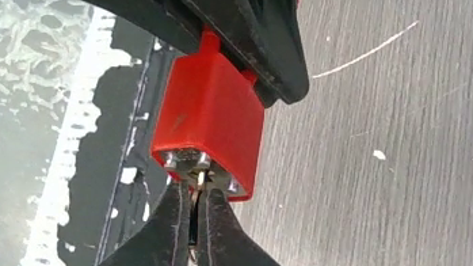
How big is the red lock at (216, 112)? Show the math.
True span: about 3.6 cm
Edges: (197, 184), (230, 61)
Span in pixels = sqrt((230 - 197)^2 + (184 - 61)^2) = 127 px
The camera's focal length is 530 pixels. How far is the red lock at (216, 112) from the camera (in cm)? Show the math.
Distance from the camera = focal length * true span / span in pixels = 530 * 3.6 / 127 = 15.0 cm
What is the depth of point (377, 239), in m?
0.332
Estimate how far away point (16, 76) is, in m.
0.479
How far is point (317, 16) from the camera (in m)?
0.391
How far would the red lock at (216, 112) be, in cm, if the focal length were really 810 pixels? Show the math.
Distance from the camera = focal length * true span / span in pixels = 810 * 3.6 / 127 = 23.0 cm
